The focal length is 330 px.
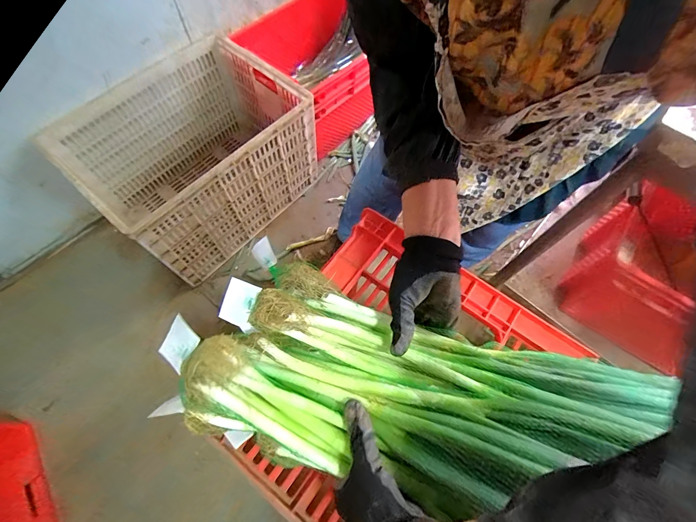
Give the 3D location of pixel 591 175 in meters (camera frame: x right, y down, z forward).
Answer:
(0.409, -0.144, 0.550)

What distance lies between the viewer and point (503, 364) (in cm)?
38.4

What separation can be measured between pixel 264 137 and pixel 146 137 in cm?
48.0

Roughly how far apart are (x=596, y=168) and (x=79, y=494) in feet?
4.787

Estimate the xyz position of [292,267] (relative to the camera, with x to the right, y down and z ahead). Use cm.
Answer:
(-7.7, 0.8, 45.0)

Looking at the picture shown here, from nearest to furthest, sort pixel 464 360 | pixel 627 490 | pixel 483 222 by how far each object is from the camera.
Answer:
pixel 627 490, pixel 464 360, pixel 483 222

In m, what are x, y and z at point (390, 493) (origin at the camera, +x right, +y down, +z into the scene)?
(0.036, 0.195, 0.273)

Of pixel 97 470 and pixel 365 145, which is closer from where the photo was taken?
pixel 97 470

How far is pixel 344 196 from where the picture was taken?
133.4 cm

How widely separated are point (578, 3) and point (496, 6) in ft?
0.153

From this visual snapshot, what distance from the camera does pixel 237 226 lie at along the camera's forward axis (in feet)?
3.759

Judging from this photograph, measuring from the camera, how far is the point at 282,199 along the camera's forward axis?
122.4cm

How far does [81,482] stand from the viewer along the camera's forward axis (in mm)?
924

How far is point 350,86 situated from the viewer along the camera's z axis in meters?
1.175

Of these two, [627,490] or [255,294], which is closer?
[627,490]

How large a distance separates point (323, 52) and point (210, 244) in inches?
38.15

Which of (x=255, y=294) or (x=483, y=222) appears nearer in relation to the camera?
(x=255, y=294)

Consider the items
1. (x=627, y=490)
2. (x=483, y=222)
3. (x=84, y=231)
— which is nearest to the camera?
(x=627, y=490)

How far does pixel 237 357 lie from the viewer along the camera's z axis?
13.60 inches

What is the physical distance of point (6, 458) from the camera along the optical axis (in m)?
0.883

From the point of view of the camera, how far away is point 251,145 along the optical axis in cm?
92.2

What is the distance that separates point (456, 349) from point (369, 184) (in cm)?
53.0

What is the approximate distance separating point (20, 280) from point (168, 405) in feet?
4.406
